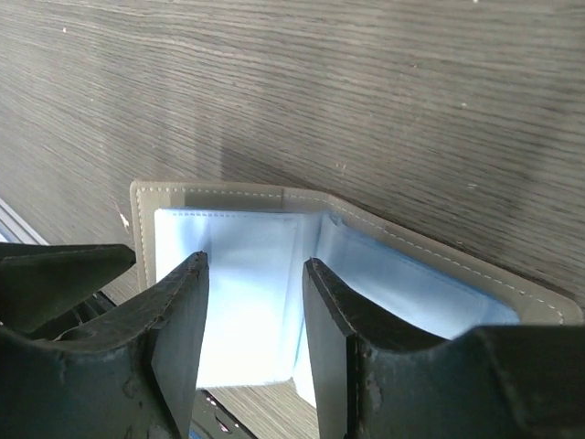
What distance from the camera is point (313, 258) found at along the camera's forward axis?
0.153 metres

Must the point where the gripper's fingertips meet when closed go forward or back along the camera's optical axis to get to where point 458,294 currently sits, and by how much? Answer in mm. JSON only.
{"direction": "back", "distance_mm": 26}

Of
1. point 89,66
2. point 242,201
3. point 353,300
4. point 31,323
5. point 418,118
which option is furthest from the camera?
point 89,66

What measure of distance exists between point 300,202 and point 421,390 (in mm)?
107

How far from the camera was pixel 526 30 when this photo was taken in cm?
10.0

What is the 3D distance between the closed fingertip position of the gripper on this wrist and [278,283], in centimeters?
1.7

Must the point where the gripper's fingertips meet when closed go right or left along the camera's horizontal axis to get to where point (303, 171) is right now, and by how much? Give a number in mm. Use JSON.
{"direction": "right", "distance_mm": 19}

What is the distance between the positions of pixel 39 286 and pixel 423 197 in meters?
0.183

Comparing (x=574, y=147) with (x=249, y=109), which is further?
(x=249, y=109)

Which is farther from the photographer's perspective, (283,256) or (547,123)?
(283,256)

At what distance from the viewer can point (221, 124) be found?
177 millimetres

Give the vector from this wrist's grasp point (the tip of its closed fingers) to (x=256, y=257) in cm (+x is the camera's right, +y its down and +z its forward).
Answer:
(0.0, -0.3, 0.5)

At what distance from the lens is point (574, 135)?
102 millimetres

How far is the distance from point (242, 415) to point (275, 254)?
156mm

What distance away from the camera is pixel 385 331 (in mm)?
81

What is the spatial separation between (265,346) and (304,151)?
0.285 feet

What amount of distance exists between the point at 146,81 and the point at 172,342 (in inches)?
6.25

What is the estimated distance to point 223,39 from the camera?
0.160 metres

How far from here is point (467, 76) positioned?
11.1 cm

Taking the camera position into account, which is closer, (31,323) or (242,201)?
(242,201)

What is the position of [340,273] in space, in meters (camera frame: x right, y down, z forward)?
(0.017, 0.020, 0.148)

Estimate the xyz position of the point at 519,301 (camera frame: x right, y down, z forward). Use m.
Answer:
(0.065, 0.024, 0.118)

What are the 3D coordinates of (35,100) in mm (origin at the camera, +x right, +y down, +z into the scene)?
(-207, -96, 301)

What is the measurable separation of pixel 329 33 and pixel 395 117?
3.6 cm

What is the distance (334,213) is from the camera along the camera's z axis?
0.150 m

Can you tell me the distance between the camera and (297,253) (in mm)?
154

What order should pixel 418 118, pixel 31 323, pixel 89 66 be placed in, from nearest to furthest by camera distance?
1. pixel 418 118
2. pixel 31 323
3. pixel 89 66
